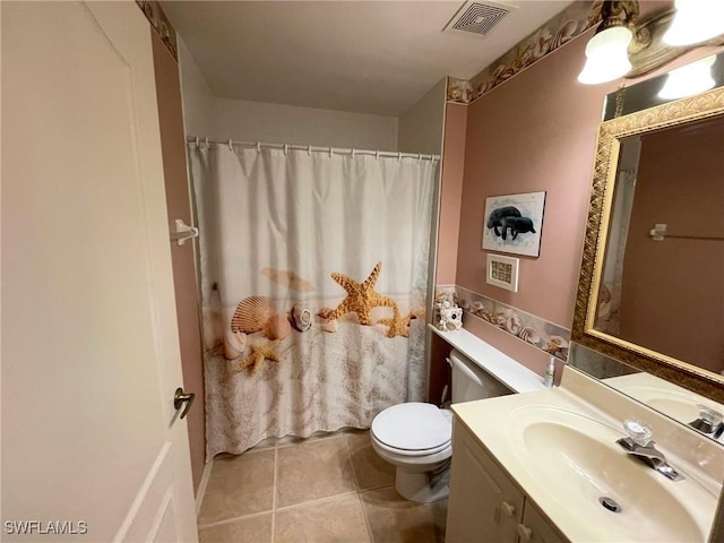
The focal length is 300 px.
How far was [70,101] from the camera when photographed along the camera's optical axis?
519mm

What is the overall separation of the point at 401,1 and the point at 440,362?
76.7 inches

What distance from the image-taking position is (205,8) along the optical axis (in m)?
1.23

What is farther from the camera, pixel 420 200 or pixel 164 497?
pixel 420 200

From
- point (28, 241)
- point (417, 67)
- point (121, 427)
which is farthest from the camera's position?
point (417, 67)

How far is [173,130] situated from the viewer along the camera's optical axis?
1.32 meters

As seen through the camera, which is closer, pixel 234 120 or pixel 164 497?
pixel 164 497

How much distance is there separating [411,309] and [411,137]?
4.17 feet

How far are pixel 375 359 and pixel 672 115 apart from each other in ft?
5.65

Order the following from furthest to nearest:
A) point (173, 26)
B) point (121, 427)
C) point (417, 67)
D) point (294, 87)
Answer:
point (294, 87) > point (417, 67) > point (173, 26) > point (121, 427)

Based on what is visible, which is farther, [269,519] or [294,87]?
[294,87]

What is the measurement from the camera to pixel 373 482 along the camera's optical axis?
1.71 meters

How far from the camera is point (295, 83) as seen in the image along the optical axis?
6.24 ft

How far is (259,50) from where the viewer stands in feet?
5.05

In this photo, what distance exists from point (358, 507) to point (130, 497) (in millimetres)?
1269

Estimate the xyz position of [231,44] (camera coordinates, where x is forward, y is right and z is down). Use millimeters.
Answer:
(1490, -646, -1122)

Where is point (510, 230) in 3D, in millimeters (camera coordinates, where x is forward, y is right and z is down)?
(1517, 749, -208)

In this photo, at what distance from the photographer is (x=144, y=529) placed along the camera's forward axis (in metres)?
0.70

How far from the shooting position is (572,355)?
3.93 ft

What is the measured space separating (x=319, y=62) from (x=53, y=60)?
1.44 metres

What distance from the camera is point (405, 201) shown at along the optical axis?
1876 mm

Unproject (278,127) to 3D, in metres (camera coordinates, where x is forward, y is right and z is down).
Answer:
(2.29, -0.63, -1.10)

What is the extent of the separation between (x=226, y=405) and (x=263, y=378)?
0.25 meters
